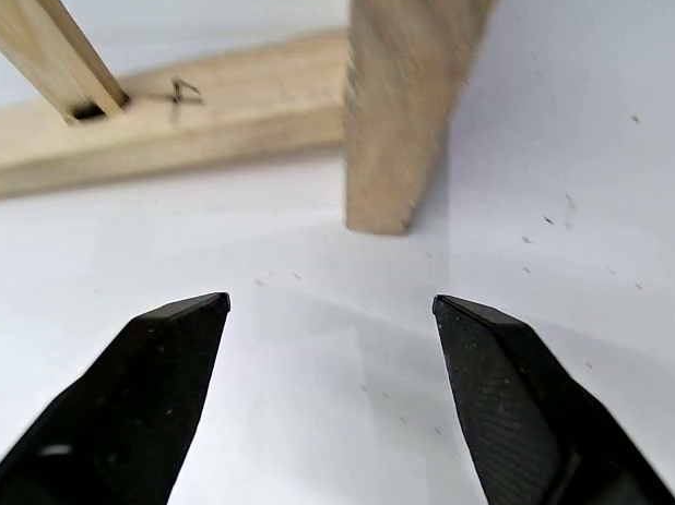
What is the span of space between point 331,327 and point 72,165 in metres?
0.13

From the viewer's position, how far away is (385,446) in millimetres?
112

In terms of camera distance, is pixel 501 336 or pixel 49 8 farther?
pixel 49 8

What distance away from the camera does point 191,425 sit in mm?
76

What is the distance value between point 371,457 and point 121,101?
168mm

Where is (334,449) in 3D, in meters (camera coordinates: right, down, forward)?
(-0.001, 0.070, 0.113)

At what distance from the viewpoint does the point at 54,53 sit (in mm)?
116

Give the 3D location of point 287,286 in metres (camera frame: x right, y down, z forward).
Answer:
(-0.021, 0.015, 0.139)

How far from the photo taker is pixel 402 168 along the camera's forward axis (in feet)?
0.34

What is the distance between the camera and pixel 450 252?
13.6cm

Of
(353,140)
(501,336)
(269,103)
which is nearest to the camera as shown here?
(501,336)

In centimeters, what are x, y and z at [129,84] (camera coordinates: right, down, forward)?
(-8.7, -7.0, 14.4)

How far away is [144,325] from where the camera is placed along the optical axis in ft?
0.22

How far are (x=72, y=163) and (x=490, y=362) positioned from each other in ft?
0.58

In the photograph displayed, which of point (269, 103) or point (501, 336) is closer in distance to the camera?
point (501, 336)

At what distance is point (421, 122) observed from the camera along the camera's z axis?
8.8cm

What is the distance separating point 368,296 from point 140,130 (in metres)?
0.11

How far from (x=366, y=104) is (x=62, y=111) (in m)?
0.13

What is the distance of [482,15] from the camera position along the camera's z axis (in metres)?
0.07

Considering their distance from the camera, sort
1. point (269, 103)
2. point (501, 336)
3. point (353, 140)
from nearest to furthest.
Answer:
point (501, 336) < point (353, 140) < point (269, 103)

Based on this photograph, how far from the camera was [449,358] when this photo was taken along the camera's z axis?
89mm

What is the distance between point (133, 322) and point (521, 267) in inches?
5.14

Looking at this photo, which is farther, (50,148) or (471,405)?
(50,148)
